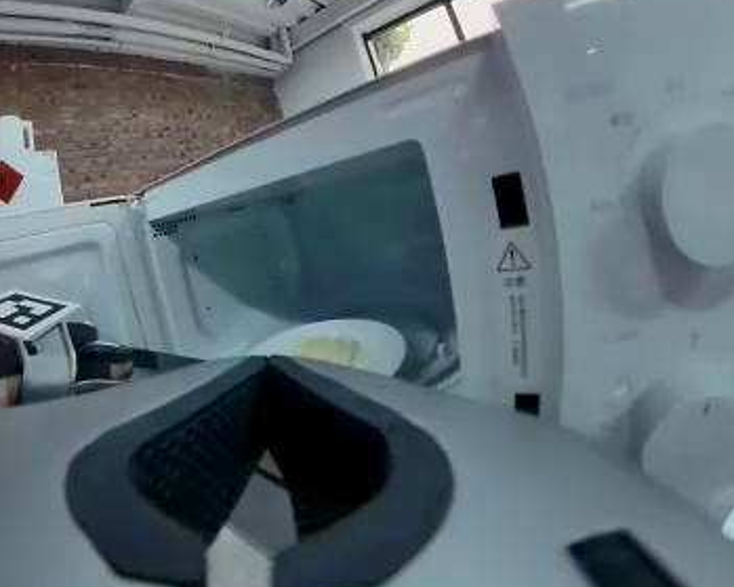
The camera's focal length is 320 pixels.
what is distance between the plate at 335,350 and the point at 228,110 293.9 cm
Order the plate at 335,350 and the point at 137,173 by distance to the camera: which is closest? the plate at 335,350
Relative to the point at 26,367, how far back does the point at 257,249 sit? 30.9 cm
Taking depth into account, what's the distance between the point at 137,173 and the point at 257,249? 210.0 cm
Let me know the depth of the point at 228,110. 237.4 cm
Under 100 cm from the camera, the point at 135,53? no
